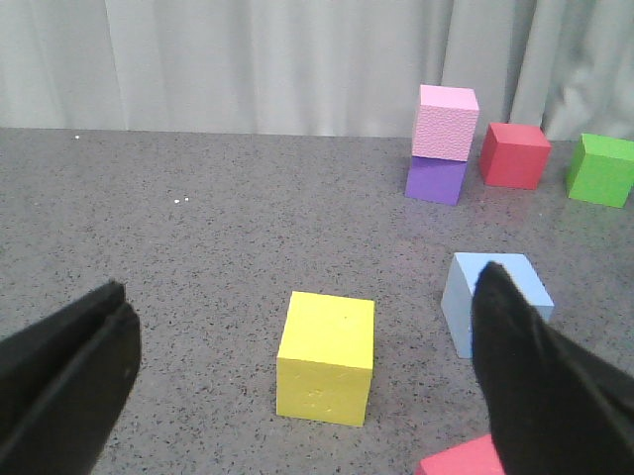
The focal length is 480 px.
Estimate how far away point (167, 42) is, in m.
0.634
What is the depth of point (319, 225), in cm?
52.6
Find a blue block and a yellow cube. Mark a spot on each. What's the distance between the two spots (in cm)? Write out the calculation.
Blue block: at (466, 267), depth ≈ 38.3 cm
Yellow cube: at (327, 346), depth ≈ 31.0 cm
Difference in the image plane ≈ 11.8 cm
Depth difference = 38.3 − 31.0 = 7.3 cm
Distance = √(difference in the image plane² + depth difference²) = √(11.8² + 7.3²) = 13.9 cm
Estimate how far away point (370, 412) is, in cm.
34.2
